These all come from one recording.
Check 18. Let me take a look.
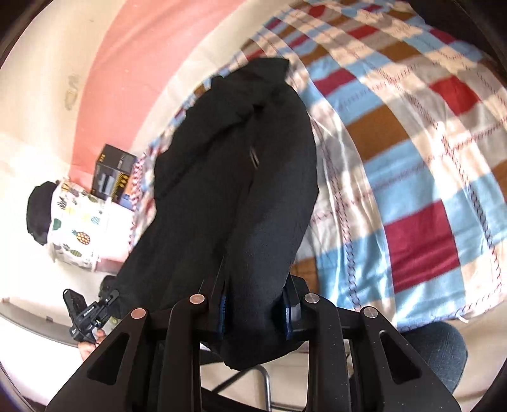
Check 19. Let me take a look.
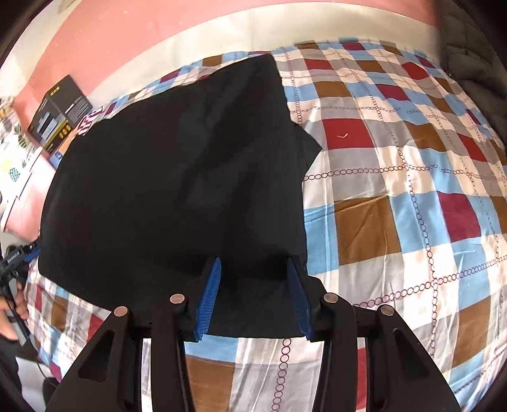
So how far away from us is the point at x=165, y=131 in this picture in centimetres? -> 16.7
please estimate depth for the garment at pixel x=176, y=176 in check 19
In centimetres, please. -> 14.6
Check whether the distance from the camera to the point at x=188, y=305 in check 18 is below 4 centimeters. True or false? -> false
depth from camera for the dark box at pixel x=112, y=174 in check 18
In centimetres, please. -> 99.5
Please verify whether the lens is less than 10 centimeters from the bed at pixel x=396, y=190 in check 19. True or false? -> false
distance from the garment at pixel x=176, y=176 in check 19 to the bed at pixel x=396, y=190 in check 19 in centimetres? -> 23.1
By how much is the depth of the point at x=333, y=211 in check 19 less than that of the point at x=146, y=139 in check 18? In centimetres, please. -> 82.7
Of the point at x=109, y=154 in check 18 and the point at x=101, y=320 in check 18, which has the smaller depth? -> point at x=101, y=320 in check 18
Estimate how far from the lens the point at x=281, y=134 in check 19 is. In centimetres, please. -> 14.1
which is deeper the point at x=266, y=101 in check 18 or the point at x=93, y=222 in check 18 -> point at x=93, y=222 in check 18
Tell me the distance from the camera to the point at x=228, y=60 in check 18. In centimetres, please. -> 68.0
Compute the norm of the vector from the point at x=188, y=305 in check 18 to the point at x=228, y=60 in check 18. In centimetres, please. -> 95.4
